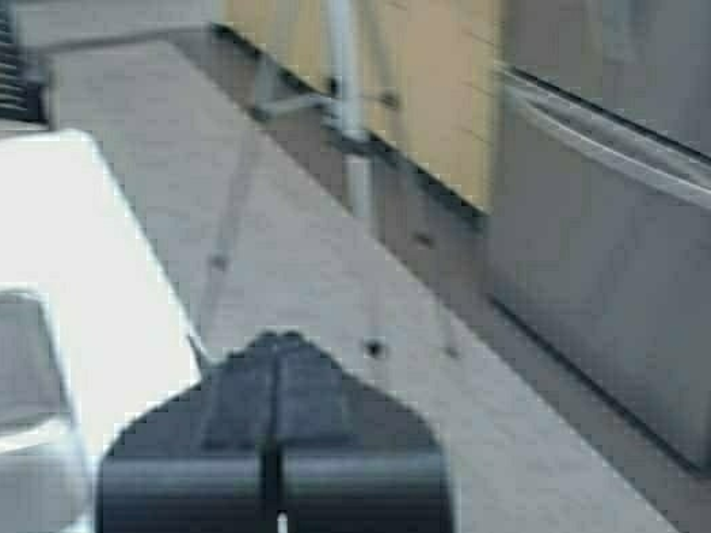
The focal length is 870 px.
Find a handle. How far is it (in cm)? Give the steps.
Location: (688, 183)
Edges: (601, 162), (619, 126)
Size in pixels = √((619 - 601)² + (162 - 126)²) = 40 px
Actual size ≈ 8.3 cm
Depth = focal length × actual size / size in pixels = 870 × 8.3 / 40 = 180.5 cm
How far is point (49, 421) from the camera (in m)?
1.00
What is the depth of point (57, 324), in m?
0.90
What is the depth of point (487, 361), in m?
2.20
